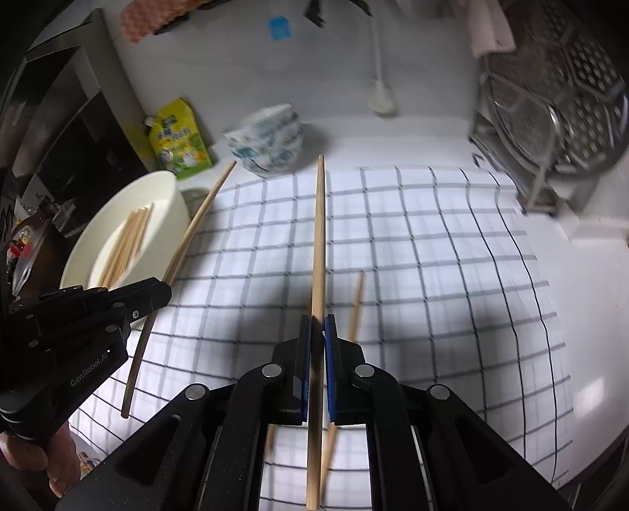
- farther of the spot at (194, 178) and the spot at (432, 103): spot at (194, 178)
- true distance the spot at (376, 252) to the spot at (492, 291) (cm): 13.9
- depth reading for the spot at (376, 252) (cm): 25.9
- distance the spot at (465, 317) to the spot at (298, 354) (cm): 18.9
